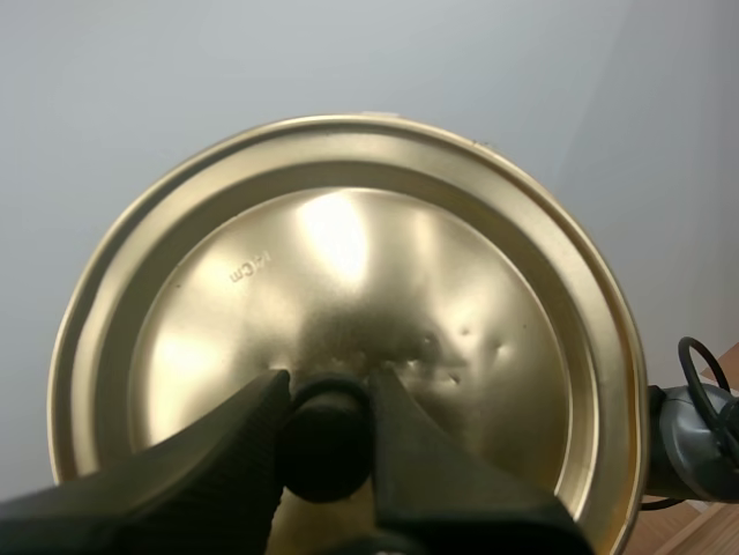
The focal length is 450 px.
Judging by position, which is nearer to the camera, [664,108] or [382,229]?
[382,229]

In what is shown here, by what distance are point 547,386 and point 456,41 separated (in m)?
0.43

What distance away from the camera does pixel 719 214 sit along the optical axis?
60.7 cm

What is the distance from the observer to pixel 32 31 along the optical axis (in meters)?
0.37

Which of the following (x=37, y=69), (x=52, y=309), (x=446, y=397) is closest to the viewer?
(x=446, y=397)

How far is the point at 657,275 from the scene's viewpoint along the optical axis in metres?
0.60

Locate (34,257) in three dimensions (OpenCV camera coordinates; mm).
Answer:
(-312, -17, 403)

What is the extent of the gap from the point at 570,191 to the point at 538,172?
5.0 cm

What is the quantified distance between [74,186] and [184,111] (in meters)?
0.12

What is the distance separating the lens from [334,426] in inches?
4.21

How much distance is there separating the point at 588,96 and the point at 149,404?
55.2cm

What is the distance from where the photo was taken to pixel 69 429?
0.14 m

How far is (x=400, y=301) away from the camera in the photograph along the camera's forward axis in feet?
0.46

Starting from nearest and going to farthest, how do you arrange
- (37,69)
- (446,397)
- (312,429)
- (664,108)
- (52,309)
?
1. (312,429)
2. (446,397)
3. (37,69)
4. (52,309)
5. (664,108)

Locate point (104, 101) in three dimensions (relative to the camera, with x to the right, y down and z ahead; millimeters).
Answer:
(-243, -156, 395)

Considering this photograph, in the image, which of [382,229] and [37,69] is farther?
[37,69]

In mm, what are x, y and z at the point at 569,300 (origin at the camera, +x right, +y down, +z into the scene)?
(55, 7, 127)

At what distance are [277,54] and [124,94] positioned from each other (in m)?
0.14

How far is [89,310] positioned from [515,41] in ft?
1.64

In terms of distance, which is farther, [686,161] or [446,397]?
[686,161]

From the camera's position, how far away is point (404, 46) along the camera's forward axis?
0.46 meters

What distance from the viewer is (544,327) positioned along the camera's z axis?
0.14m

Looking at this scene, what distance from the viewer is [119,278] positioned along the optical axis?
135mm
